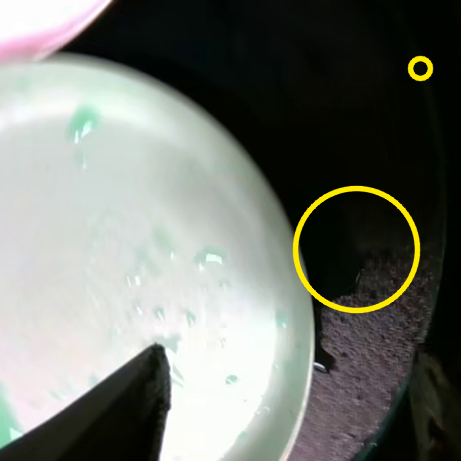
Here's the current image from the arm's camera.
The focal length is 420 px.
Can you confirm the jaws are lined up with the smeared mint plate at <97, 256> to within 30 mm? nope
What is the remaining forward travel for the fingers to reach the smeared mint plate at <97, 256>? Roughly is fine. around 68 mm
